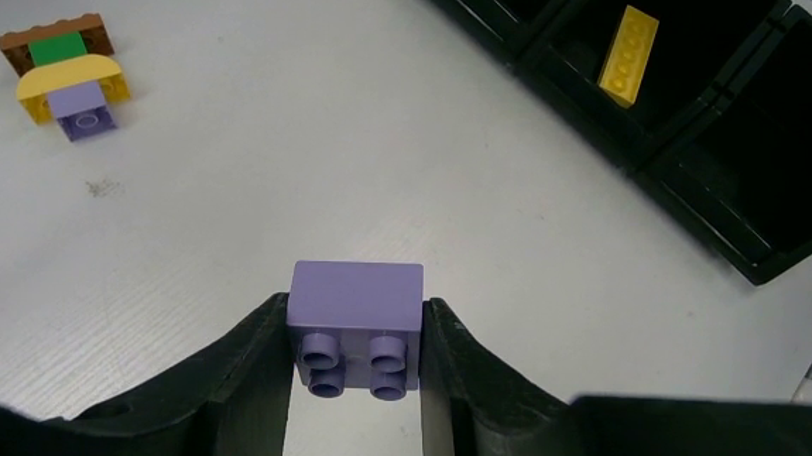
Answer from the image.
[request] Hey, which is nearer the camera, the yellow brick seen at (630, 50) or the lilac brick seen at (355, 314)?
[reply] It's the lilac brick.
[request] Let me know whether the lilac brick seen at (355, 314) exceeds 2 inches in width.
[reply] No
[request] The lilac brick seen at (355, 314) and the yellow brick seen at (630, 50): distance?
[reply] They're about 43.1 centimeters apart.
